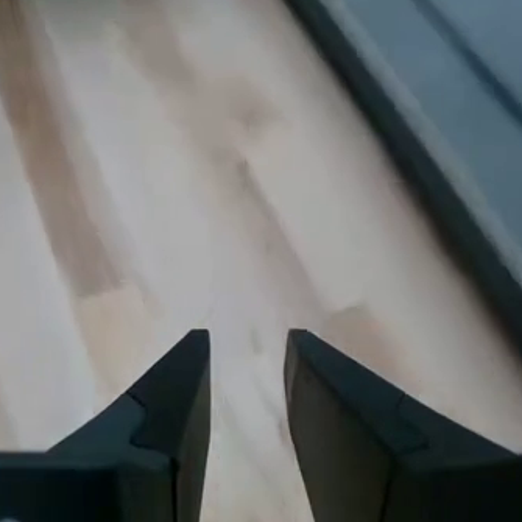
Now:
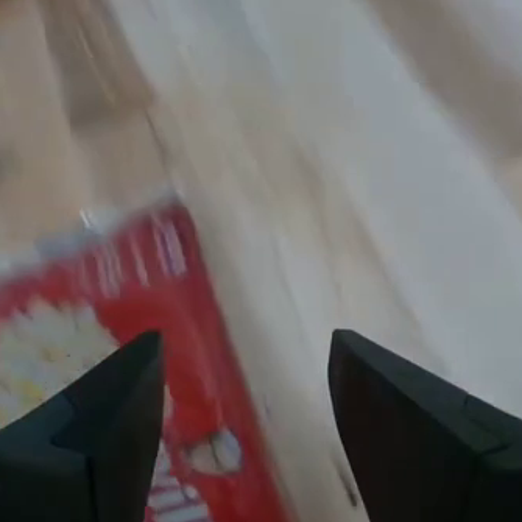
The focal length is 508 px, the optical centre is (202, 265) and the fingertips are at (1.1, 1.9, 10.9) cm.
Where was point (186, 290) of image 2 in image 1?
out of view
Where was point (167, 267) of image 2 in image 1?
out of view
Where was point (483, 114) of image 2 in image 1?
[77, 262]
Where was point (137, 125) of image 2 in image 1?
out of view
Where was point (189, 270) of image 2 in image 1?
out of view
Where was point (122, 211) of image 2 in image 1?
out of view
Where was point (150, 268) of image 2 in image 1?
out of view
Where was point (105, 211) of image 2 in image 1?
out of view
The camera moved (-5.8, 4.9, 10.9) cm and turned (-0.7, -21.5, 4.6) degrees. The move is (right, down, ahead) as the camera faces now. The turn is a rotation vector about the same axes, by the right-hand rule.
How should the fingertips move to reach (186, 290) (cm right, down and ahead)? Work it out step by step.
Same point in image 1: out of view, so can't triangulate
Depth by eye ~ 15.5 cm
Right of the camera = (x - centre x) * depth / focal length = (186 - 202) * 15.5 / 508 = -0.5 cm
Down from the camera = (y - centre y) * depth / focal length = (290 - 265) * 15.5 / 508 = 0.8 cm
Offset = (right, down, depth) - fingertips = (-0.5, 0.8, 15.5) - (1.1, 1.9, 10.9) = (-1.6, -1.1, 4.6) cm
Between the fingers? no
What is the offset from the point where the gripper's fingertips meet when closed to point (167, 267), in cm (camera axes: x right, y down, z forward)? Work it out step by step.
Same point in image 1: out of view, so can't triangulate
Depth by eye ~ 15.9 cm
Right of the camera = (x - centre x) * depth / focal length = (167 - 202) * 15.9 / 508 = -1.1 cm
Down from the camera = (y - centre y) * depth / focal length = (267 - 265) * 15.9 / 508 = 0.1 cm
Offset = (right, down, depth) - fingertips = (-1.1, 0.1, 15.9) - (1.1, 1.9, 10.9) = (-2.2, -1.8, 5.0) cm
Between the fingers? no
